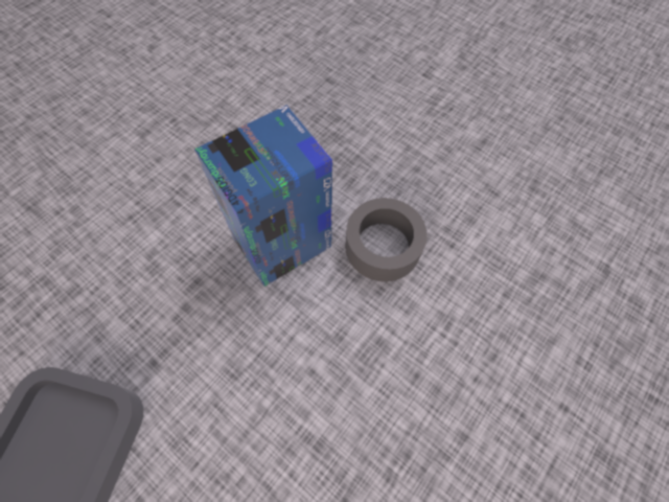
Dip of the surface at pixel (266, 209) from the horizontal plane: 90°
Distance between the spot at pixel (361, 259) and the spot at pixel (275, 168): 0.08 m
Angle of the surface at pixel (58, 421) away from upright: 90°
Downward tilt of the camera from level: 64°
